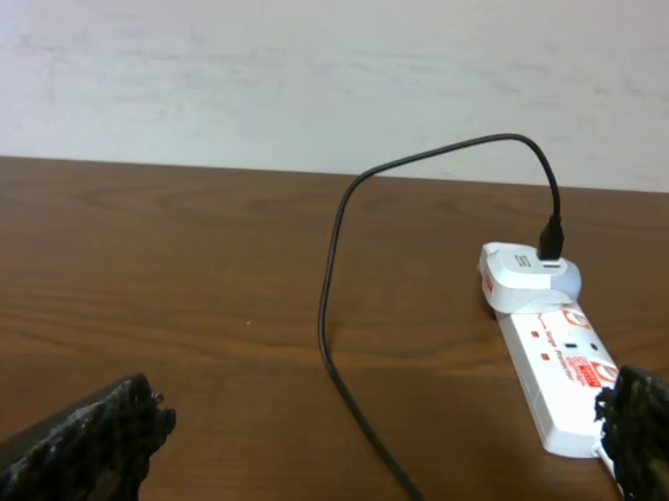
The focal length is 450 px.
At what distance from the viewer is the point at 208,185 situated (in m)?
0.570

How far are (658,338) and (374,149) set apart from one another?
386 mm

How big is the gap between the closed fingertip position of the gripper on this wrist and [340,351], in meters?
0.238

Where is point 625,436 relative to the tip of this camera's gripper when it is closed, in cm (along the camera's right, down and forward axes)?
(5.1, 0.4, -0.8)

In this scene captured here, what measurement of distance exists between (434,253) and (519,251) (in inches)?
3.89

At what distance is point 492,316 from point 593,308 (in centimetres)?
9.4

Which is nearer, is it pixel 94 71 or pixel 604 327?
pixel 604 327

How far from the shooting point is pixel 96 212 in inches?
20.08

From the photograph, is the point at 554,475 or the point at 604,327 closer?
the point at 554,475

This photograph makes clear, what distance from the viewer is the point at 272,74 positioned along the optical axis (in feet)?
1.826

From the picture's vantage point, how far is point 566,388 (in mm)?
268

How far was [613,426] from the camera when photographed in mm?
91

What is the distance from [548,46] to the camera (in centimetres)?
51.0

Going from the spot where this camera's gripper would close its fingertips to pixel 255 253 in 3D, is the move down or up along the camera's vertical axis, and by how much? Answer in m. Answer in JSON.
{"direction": "up", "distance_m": 0.031}

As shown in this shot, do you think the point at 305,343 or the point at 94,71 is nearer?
the point at 305,343

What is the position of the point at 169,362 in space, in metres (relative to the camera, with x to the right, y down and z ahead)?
(-0.113, 0.077, 0.321)

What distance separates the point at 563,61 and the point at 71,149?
25.11 inches

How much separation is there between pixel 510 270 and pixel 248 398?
20.8 cm

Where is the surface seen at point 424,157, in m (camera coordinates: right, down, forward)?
(0.116, -0.119, 0.574)

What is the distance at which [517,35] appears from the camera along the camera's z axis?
50.8 cm

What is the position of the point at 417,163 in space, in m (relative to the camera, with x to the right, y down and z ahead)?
(0.112, -0.117, 0.598)

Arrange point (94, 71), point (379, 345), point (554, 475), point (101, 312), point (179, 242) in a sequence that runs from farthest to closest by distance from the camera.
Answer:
1. point (94, 71)
2. point (179, 242)
3. point (101, 312)
4. point (379, 345)
5. point (554, 475)

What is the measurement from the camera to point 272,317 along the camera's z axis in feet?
1.182

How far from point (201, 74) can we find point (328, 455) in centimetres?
47.7

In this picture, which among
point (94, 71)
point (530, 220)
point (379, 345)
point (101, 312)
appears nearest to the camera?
point (379, 345)

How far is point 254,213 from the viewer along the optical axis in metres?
0.509

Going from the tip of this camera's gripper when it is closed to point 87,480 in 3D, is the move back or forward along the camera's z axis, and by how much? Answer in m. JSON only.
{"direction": "back", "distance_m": 0.019}
